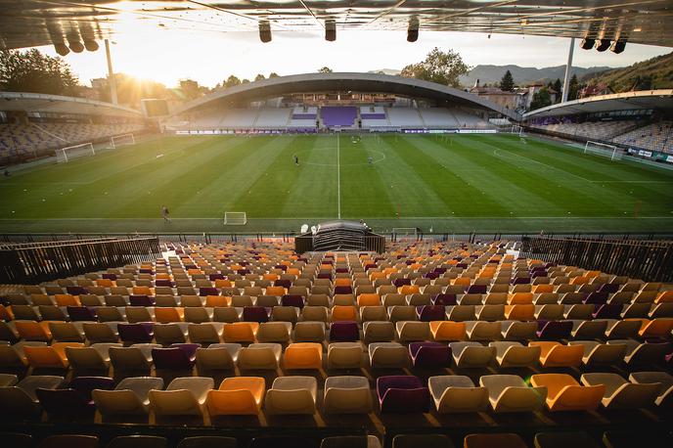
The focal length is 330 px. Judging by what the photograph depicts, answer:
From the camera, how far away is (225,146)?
5416cm

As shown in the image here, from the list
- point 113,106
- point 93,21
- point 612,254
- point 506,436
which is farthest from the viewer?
point 113,106

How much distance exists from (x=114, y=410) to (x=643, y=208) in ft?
118

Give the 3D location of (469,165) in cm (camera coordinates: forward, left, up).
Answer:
(4056, -1626, 714)

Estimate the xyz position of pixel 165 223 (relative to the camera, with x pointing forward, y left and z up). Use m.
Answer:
(24.86, 12.84, 0.04)

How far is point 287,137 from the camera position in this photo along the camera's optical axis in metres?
64.0

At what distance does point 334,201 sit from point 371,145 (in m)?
29.0

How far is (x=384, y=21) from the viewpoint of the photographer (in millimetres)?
13062

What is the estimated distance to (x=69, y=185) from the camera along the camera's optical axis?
33.5m

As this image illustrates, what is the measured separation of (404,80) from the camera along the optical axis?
69.9 m

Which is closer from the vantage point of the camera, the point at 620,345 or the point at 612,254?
the point at 620,345

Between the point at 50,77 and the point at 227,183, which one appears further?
the point at 50,77

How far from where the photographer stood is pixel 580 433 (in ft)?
11.1

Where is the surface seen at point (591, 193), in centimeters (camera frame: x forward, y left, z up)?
(3072, -2368, 286)

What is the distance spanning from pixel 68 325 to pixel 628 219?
108 feet

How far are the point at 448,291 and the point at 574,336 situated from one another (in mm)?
3271

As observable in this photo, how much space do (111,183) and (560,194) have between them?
145 ft

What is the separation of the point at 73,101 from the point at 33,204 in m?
29.9

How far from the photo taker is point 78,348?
5473 millimetres

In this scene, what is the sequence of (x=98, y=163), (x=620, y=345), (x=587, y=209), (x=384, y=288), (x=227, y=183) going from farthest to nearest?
(x=98, y=163)
(x=227, y=183)
(x=587, y=209)
(x=384, y=288)
(x=620, y=345)

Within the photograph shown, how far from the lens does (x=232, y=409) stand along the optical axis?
4.56 metres

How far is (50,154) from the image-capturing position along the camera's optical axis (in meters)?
46.4

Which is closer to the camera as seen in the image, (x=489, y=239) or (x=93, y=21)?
(x=93, y=21)
